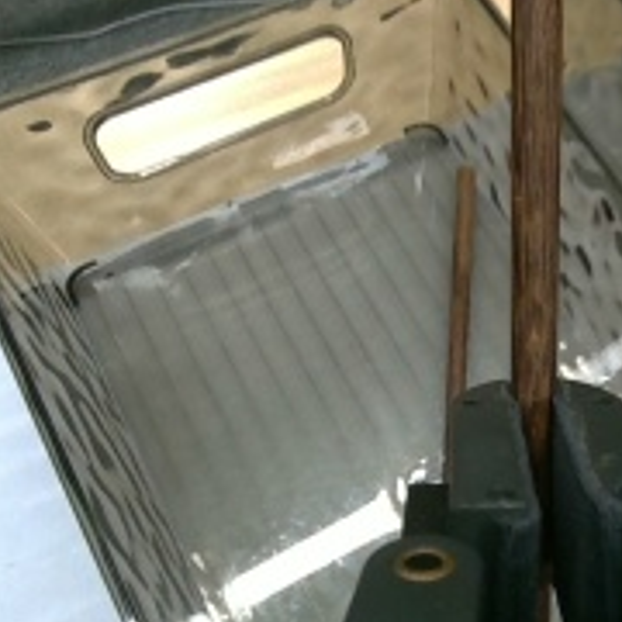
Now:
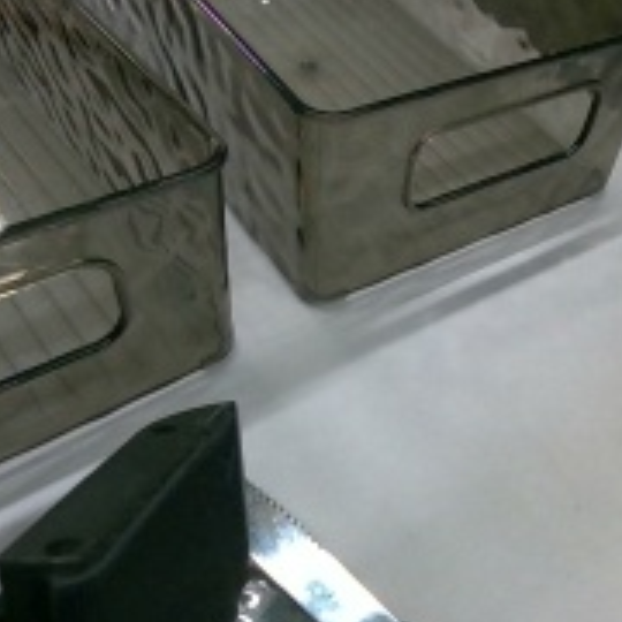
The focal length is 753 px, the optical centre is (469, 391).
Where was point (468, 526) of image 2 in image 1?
out of view
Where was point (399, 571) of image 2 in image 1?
out of view
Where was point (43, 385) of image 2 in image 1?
out of view
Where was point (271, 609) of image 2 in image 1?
out of view
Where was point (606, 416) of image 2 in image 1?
out of view
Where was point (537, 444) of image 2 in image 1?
out of view
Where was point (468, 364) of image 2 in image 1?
out of view
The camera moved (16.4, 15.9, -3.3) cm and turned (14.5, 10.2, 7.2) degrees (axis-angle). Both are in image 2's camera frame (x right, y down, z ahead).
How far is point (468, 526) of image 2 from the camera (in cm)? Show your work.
Match in image 1: out of view, so can't triangulate
Depth by eye ≈ 22.0 cm
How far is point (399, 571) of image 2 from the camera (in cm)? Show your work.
Match in image 1: out of view, so can't triangulate
Depth by eye ≈ 20.8 cm
